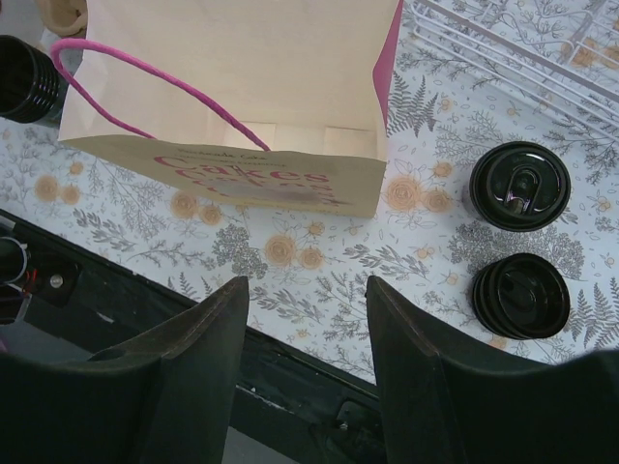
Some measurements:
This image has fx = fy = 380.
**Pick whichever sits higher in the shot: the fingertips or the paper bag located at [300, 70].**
the paper bag located at [300, 70]

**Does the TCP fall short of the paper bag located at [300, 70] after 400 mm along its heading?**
no

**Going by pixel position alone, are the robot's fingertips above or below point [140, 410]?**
above

